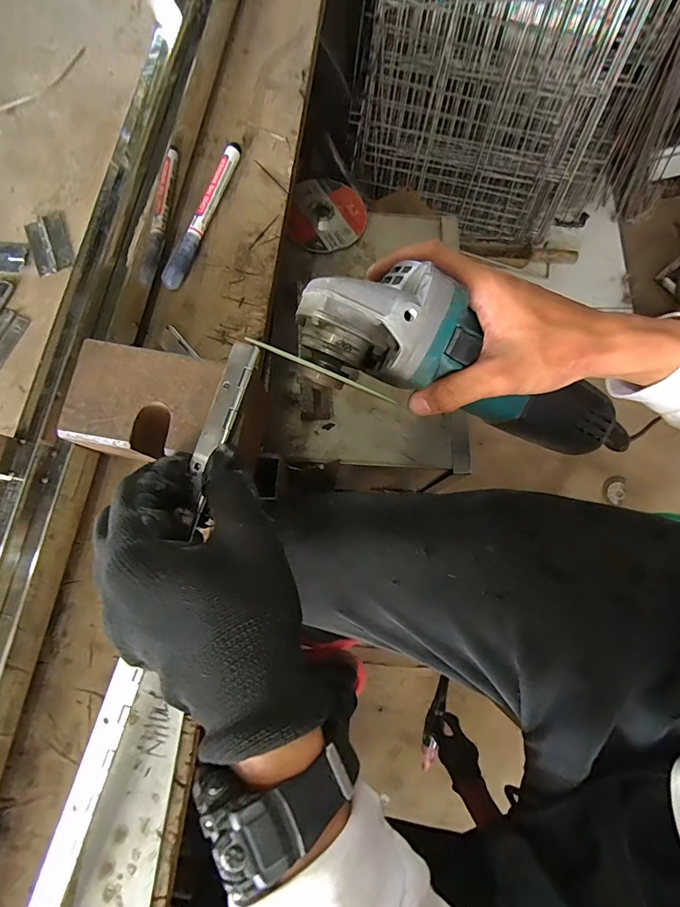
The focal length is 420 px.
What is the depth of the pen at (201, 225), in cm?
34.3
